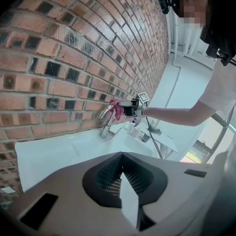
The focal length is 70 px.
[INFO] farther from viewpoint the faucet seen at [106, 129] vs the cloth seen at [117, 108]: the faucet
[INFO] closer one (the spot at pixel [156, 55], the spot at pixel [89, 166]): the spot at pixel [89, 166]
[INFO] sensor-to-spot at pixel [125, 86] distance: 20 inches
